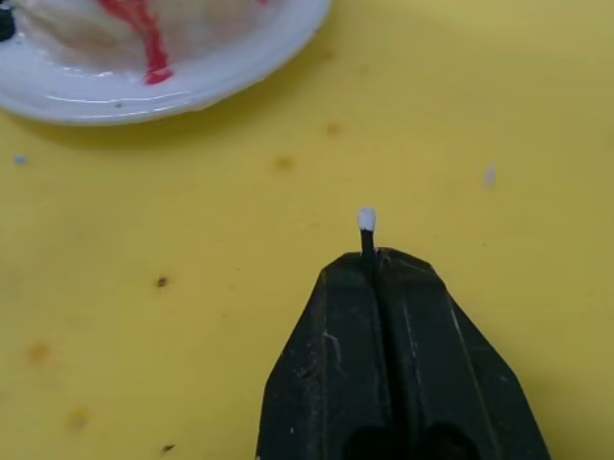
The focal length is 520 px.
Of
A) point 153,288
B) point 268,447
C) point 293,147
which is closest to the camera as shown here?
point 268,447

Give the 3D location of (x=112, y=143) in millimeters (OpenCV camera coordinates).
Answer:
(-55, -24, 146)

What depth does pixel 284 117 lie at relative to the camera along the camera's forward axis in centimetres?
14.6

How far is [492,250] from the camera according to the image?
113 mm

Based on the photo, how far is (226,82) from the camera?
0.14 m

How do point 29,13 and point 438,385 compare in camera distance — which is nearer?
point 438,385

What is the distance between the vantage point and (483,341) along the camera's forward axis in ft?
0.23

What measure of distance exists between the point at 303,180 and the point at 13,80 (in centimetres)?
8.9

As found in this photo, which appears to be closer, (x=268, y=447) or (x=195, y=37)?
(x=268, y=447)

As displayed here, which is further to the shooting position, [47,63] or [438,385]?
[47,63]

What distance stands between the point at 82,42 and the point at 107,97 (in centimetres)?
1.6

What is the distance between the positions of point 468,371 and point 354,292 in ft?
0.07

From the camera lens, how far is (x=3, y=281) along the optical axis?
4.80 inches

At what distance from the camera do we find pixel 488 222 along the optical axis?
117mm

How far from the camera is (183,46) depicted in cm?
14.0

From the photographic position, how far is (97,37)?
0.14m

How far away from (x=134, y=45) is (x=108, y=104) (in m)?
0.02

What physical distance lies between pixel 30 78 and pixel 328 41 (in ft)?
0.29

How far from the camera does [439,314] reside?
7.3 cm

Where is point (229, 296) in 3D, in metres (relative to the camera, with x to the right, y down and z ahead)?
(-0.017, 0.015, 0.114)

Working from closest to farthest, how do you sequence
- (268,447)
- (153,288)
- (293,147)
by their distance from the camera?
1. (268,447)
2. (153,288)
3. (293,147)

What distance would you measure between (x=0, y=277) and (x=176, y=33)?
0.248ft

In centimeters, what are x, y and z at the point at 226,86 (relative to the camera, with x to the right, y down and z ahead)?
(-2.2, -3.9, 13.9)
